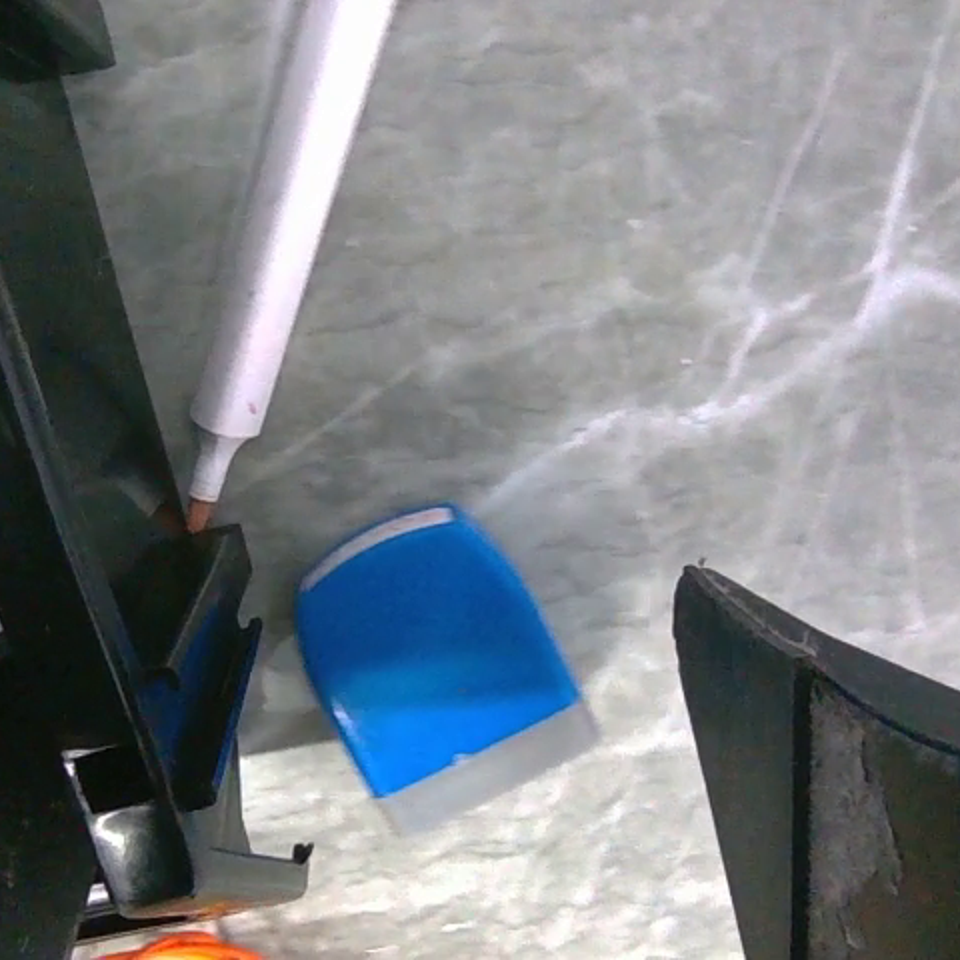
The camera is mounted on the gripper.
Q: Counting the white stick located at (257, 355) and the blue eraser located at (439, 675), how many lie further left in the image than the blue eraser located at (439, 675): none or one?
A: One
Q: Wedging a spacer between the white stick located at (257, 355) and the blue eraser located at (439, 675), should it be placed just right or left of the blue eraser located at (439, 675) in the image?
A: Left
